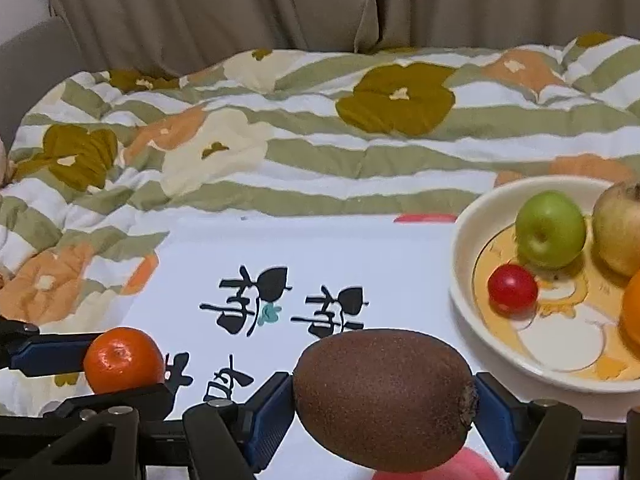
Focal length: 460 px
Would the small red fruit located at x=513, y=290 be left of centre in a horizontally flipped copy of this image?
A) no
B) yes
B) yes
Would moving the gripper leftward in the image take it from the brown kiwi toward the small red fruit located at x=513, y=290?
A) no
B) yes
A) no
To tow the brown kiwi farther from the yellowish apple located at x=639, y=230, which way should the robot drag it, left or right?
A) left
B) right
A) left
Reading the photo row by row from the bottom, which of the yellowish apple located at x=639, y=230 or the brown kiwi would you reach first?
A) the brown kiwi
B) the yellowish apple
A) the brown kiwi
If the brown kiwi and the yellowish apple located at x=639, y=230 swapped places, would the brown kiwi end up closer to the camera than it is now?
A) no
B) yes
A) no
